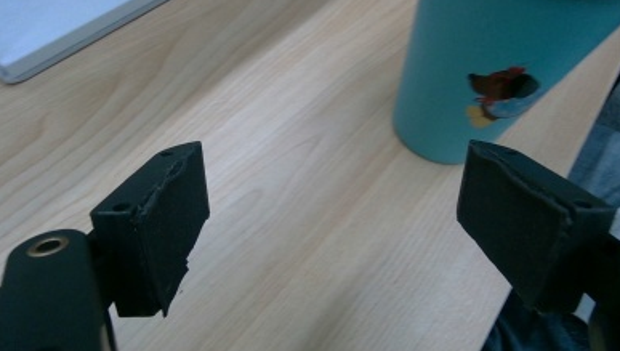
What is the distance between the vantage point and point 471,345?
15.2 centimetres

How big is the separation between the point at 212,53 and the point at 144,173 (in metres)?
0.18

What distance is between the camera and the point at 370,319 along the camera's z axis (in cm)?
15.6

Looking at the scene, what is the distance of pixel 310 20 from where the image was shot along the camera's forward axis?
0.26 metres

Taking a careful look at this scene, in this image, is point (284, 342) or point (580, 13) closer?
point (580, 13)

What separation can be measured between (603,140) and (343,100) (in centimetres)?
24.1

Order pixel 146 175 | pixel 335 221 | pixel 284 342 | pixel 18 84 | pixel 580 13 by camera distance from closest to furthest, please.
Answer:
1. pixel 146 175
2. pixel 580 13
3. pixel 284 342
4. pixel 335 221
5. pixel 18 84

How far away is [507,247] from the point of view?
0.09m

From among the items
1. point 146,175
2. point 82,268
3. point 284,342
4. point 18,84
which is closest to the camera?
point 82,268

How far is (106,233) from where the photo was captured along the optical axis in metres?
0.07

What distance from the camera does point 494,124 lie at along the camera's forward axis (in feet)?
0.53

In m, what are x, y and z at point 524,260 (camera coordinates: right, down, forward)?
(0.049, 0.020, 0.080)

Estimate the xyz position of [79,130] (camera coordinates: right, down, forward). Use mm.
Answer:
(-135, -26, 202)

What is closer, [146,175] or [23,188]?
[146,175]

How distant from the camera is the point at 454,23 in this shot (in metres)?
0.13

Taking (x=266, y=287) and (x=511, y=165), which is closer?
(x=511, y=165)

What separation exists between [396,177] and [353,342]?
3.49 inches

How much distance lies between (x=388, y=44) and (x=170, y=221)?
8.68 inches

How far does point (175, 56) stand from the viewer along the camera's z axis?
236 mm

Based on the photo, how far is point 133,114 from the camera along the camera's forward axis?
209 mm

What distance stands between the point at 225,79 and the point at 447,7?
0.476 feet

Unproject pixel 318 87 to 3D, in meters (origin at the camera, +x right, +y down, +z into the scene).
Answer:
(0.005, -0.058, 0.227)

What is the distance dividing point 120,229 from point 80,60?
8.56 inches
